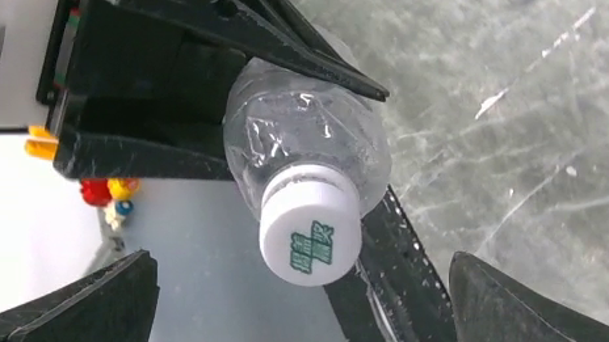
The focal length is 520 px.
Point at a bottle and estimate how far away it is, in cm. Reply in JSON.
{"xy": [307, 153], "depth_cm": 17.1}
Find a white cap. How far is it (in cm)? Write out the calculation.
Position in the image: (310, 218)
Endpoints: (311, 165), (311, 285)
Apparent span = 285 − 165 = 120 px
True span ≈ 3.6 cm
Depth = focal length × true span ÷ apparent span = 520 × 3.6 ÷ 120 = 15.6 cm
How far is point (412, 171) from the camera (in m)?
0.460
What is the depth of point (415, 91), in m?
0.467
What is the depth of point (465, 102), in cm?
42.9
